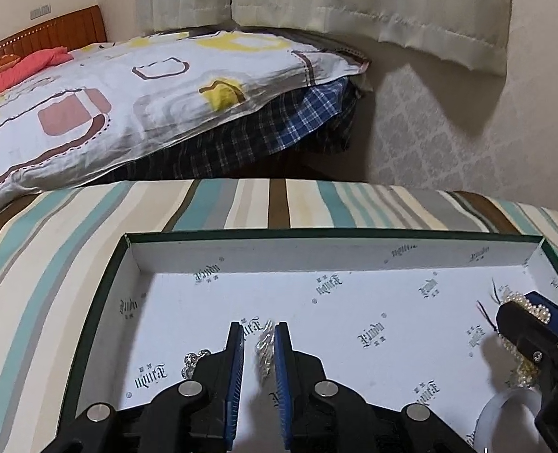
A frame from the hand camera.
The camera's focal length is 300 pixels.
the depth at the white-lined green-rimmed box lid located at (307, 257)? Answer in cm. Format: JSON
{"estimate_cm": 18.4}
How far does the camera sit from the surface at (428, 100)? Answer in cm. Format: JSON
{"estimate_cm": 67.6}
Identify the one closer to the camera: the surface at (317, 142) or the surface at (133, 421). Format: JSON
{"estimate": "surface at (133, 421)"}
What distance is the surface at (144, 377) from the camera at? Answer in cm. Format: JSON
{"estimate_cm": 13.1}
